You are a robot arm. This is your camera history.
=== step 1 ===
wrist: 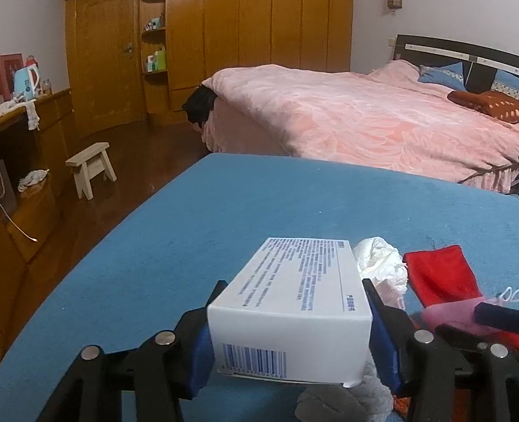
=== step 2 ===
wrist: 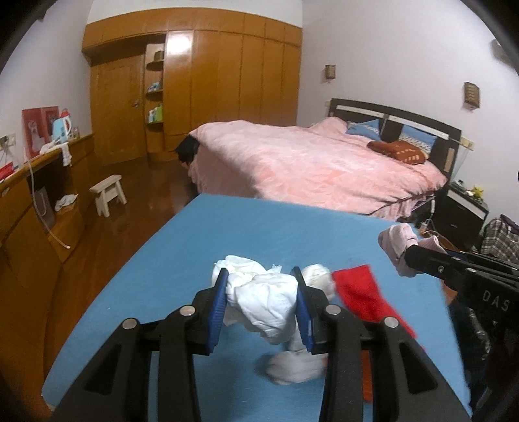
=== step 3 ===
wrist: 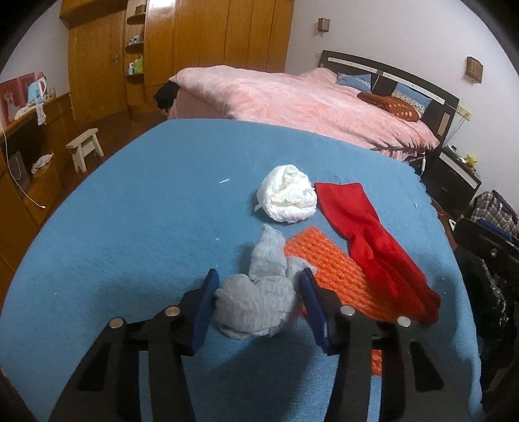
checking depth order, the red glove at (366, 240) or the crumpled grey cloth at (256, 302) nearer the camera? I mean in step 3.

The crumpled grey cloth.

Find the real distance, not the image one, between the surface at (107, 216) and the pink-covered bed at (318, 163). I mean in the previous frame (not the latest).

159.3 cm.

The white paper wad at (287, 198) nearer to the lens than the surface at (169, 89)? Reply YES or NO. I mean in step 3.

YES.

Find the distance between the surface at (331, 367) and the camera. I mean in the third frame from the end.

7.8 cm.

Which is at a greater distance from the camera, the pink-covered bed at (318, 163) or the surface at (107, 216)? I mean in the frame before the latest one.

The surface at (107, 216).

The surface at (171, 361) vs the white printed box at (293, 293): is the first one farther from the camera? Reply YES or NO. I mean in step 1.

NO.

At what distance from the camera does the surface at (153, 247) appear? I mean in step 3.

15.3 cm.

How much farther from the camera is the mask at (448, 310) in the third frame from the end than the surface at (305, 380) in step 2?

2.3 cm.

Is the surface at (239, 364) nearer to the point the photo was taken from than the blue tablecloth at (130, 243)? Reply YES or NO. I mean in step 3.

YES.

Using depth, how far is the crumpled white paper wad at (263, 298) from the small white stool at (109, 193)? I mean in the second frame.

178.0 cm.

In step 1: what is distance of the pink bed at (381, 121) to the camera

58.9 cm.

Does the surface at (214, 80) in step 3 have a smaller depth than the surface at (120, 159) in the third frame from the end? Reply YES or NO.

YES.

